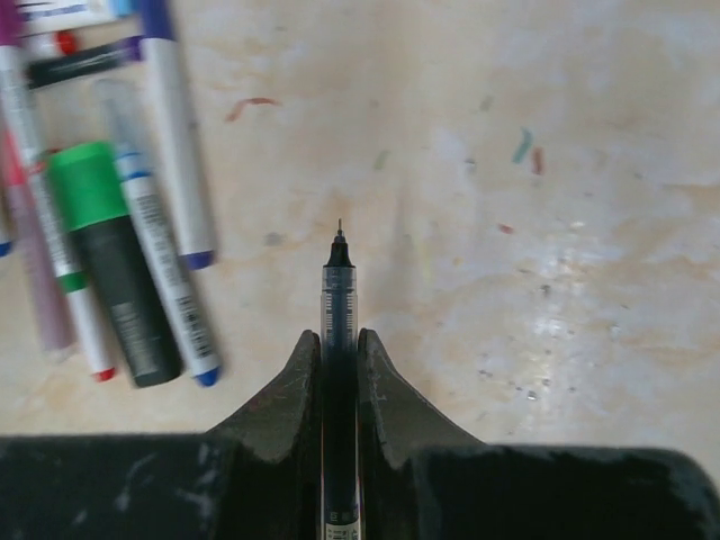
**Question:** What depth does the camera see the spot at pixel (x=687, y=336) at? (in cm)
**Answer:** 18.3 cm.

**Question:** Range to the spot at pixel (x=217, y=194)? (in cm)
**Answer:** 20.6 cm.

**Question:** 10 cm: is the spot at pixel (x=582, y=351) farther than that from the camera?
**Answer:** Yes.

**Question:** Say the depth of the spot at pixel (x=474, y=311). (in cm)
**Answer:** 19.4 cm.

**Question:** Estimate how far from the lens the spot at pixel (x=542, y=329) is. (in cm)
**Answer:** 19.1 cm.

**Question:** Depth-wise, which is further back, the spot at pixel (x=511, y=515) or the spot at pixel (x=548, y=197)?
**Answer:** The spot at pixel (x=548, y=197).

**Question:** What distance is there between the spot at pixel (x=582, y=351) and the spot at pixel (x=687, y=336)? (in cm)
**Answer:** 3.8 cm.

